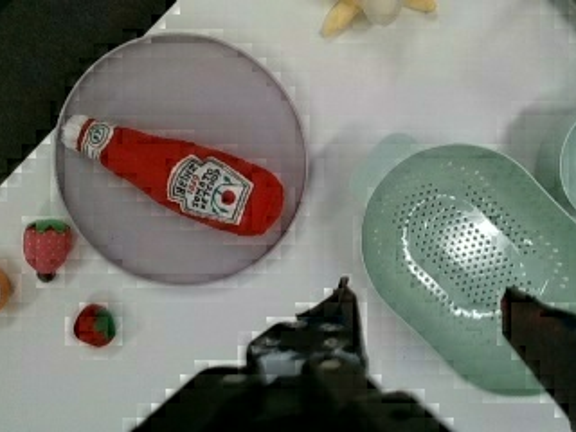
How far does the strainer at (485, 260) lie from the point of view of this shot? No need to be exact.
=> 0.55 m.
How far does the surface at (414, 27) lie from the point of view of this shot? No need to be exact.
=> 0.59 m.
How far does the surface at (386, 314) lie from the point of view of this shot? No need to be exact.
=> 0.59 m.
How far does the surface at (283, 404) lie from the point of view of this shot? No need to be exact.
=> 0.11 m.
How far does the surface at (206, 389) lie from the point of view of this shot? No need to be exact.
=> 0.10 m.
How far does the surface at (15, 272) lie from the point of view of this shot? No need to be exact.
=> 0.60 m.
